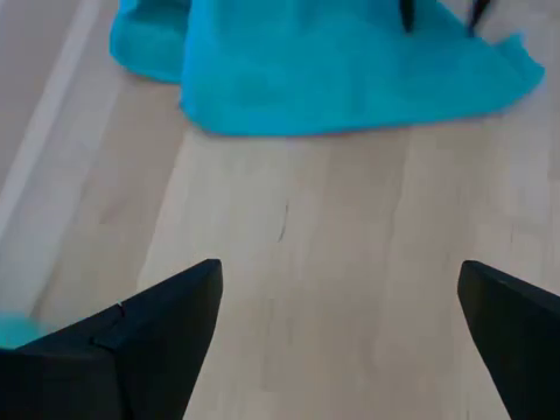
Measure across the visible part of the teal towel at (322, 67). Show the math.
Real size: about 28.5 cm
Edge pixels: (127, 67), (541, 67)
Size in the image = 541 - 127 = 414 px
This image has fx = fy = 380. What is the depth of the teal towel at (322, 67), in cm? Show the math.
Depth = focal length * real size / size in the image = 380 * 28.5 / 414 = 26.2 cm
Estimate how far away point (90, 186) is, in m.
0.230
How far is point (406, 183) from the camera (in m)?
0.243
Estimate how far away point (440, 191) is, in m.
0.243
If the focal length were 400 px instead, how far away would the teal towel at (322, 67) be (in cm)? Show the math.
Depth = focal length * real size / size in the image = 400 * 28.5 / 414 = 27.5 cm
